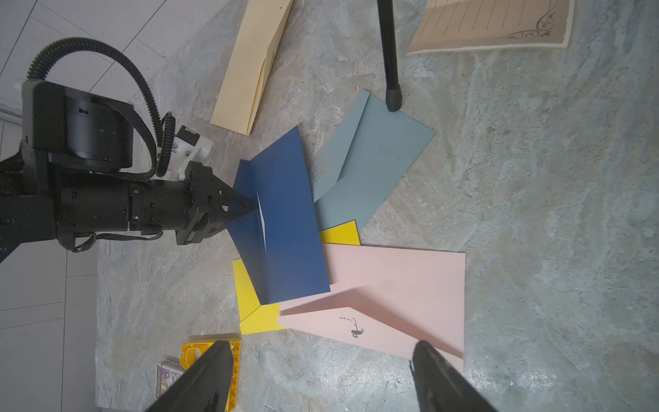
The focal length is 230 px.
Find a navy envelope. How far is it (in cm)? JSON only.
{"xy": [275, 236], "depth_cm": 34.7}
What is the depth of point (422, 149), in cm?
26.6
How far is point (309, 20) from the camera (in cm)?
36.4
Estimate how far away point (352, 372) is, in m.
0.280
